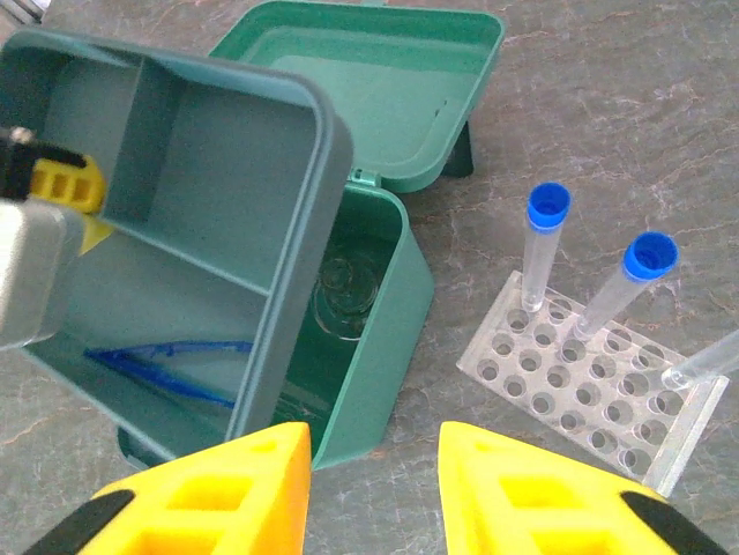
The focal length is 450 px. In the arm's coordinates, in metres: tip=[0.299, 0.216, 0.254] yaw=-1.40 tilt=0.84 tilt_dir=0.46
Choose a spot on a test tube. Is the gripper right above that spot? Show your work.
Test tube: pixel (547, 208)
Where the gripper would land: (483, 436)
Offset right in the image ≈ 0.048 m
Offset up in the image ≈ 0.087 m
Image right, in the arm's axes = (cos(yaw), sin(yaw)) = (cos(-1.40), sin(-1.40)) = (0.170, -0.985)
Image up, in the arm's axes = (-sin(yaw), cos(yaw)) = (0.985, 0.170)
Move = offset right · image right + offset up · image up = 0.048 · (0.170, -0.985) + 0.087 · (0.985, 0.170) = (0.094, -0.032) m
Goal = tip + move = (0.299, 0.216) + (0.094, -0.032) = (0.393, 0.184) m
Length of the move = √(0.094² + (-0.032)²) = 0.099 m
Lined up (within 0.02 m)? 0.099 ≥ 0.02, so no
